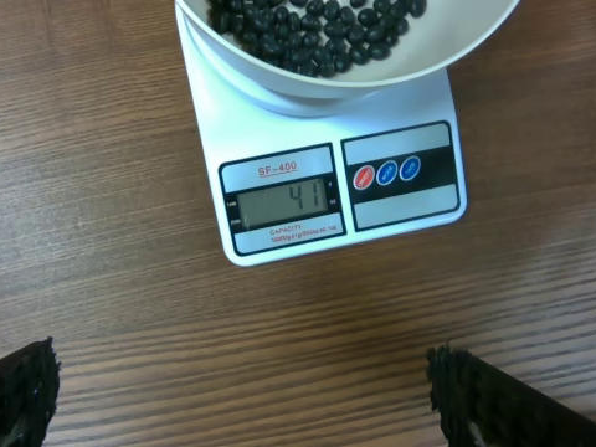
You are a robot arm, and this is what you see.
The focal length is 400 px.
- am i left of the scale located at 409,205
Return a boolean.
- true
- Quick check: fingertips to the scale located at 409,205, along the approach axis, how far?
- About 153 millimetres along the axis.
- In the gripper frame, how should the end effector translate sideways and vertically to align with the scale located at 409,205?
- Go 94 millimetres to the right and 24 millimetres down.
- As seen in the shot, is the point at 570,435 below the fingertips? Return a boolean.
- True.
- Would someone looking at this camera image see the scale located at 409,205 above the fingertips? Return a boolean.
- True.
